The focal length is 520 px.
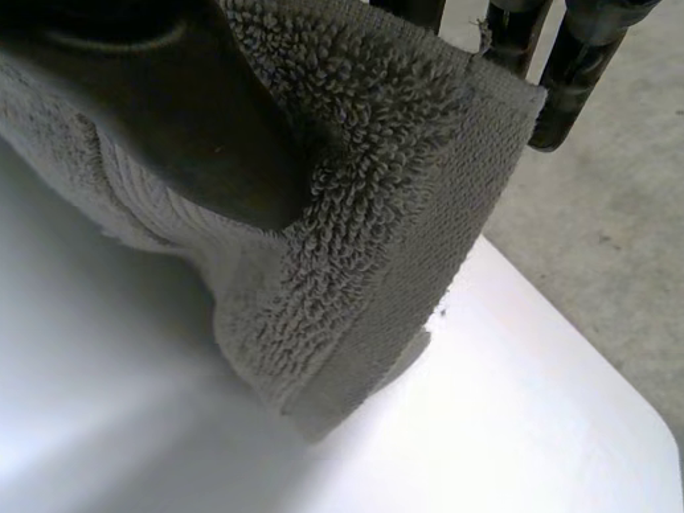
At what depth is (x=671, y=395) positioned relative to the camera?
2.150 ft

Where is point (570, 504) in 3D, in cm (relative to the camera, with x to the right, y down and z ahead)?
(17.9, 19.4, 40.2)

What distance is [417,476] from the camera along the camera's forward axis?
0.32 meters

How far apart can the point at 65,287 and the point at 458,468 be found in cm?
26.8

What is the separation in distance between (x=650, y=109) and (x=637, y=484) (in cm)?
41.0

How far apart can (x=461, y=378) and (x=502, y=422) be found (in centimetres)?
4.7

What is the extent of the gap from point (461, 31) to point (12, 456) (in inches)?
26.66

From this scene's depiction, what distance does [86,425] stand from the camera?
0.719 feet

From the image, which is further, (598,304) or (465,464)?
(598,304)

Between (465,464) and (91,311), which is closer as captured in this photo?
(91,311)

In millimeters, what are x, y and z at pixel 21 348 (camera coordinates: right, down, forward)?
(-139, 40, 222)

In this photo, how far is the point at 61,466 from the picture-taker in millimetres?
204

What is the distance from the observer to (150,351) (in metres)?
0.26

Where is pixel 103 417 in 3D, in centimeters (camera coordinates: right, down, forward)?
(-10.5, 7.1, 22.6)

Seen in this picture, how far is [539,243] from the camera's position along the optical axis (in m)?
0.70

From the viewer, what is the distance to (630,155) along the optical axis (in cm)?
62.2

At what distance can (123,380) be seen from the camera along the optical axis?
9.52 inches

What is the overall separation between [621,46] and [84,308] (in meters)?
0.63

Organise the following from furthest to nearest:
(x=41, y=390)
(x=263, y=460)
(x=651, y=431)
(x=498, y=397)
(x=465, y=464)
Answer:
(x=651, y=431) → (x=498, y=397) → (x=465, y=464) → (x=263, y=460) → (x=41, y=390)

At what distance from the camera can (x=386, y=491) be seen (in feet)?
0.99

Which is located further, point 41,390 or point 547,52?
point 547,52

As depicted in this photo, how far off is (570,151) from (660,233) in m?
0.14

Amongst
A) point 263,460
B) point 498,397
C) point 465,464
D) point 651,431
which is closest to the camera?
point 263,460
